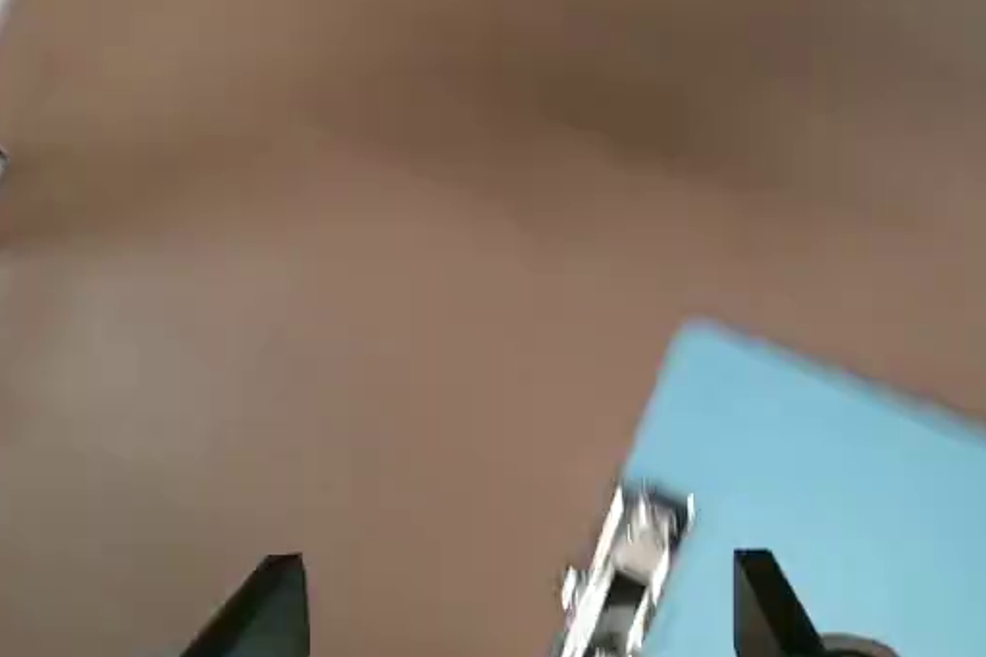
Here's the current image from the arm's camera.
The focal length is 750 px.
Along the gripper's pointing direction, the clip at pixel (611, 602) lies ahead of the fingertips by 11.6 cm.
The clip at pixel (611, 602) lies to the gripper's right.
